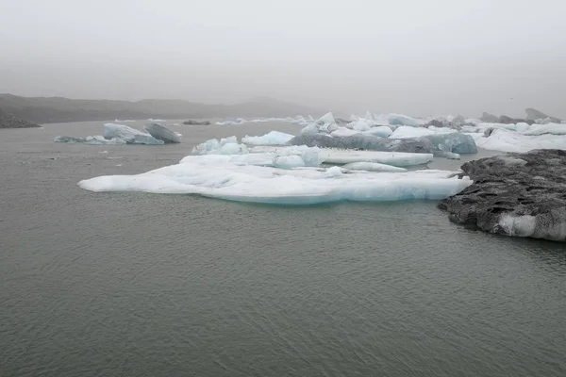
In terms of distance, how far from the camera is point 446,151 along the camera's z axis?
31750 mm

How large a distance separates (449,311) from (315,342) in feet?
9.29

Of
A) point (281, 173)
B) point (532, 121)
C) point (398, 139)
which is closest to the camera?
point (281, 173)

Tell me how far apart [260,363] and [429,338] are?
283 cm

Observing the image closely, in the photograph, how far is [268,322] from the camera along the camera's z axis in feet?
24.9

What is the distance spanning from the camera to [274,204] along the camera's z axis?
1599 centimetres

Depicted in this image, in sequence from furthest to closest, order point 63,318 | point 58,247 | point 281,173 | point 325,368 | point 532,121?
point 532,121 > point 281,173 > point 58,247 > point 63,318 > point 325,368

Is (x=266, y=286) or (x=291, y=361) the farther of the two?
(x=266, y=286)

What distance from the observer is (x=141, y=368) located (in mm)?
6293

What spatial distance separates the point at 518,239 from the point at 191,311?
958 cm

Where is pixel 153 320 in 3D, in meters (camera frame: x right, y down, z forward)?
(-2.25, 2.29, 7.59)

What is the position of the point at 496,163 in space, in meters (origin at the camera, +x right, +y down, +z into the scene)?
(8.77, -1.03, 18.00)

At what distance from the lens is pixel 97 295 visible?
335 inches

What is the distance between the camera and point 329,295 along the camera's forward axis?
8.69 meters

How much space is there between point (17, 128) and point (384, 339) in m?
67.8

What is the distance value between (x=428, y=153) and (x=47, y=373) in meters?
27.9

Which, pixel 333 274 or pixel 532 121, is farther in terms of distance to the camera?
pixel 532 121

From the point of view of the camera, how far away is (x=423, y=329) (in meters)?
7.47

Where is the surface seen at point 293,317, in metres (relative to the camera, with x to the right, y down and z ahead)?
(0.19, 2.29, 7.79)

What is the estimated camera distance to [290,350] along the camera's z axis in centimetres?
678

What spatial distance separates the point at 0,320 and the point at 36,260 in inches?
116

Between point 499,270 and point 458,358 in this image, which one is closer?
point 458,358

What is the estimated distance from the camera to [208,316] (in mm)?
7777
